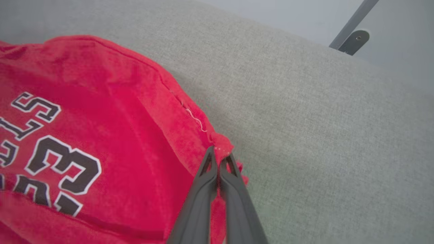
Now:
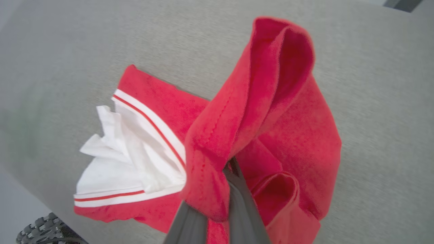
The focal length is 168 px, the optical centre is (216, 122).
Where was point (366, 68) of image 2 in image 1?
[311, 118]
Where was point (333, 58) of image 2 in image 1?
[278, 105]
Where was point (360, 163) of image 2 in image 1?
[296, 229]
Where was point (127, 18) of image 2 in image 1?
[59, 30]
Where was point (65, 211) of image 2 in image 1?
out of view
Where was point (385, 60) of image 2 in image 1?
[331, 111]
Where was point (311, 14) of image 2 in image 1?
[263, 53]
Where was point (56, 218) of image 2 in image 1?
out of view
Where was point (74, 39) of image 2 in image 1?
out of view
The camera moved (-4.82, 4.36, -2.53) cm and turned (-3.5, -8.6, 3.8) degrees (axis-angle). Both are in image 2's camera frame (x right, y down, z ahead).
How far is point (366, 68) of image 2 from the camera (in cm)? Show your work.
Match in image 1: (311, 118)
Lens distortion: too large to triangulate
Depth: about 20.3 cm
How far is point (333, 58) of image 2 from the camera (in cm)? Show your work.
Match in image 1: (278, 105)
Lens distortion: small
Without the rotation = (278, 105) rotated by (3.5, 8.6, -3.8) degrees = (308, 88)
Parallax in y = 88 - 58 = 30 px
Pixels from centre = 88 - 122 = -34 px
Depth = (focal length * move down - pixels from centre * move ahead) / parallax = (168 * 4.36 - (-34) * (-2.53)) / 30 = (732.48 - 86.02) / 30 = 646.46 / 30 = 21.5 cm
